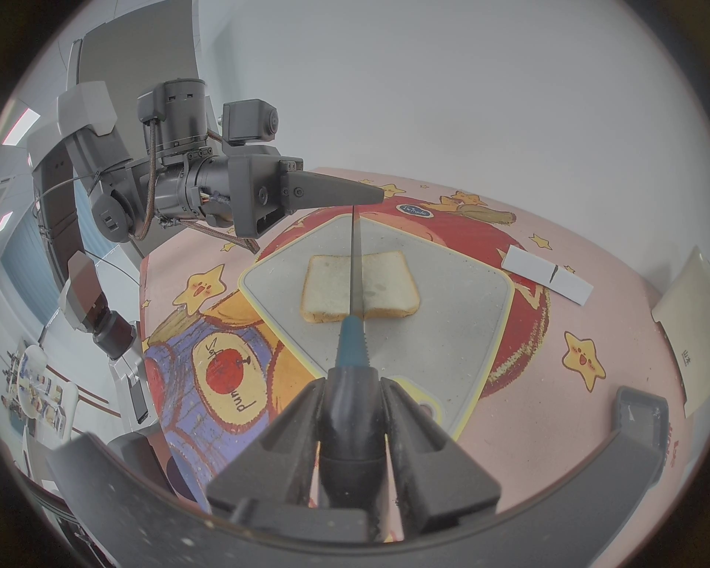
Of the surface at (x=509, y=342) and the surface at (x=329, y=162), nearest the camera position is the surface at (x=509, y=342).
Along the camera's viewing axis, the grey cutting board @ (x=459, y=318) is 15 cm out.
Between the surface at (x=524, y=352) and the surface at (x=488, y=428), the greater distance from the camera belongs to the surface at (x=524, y=352).
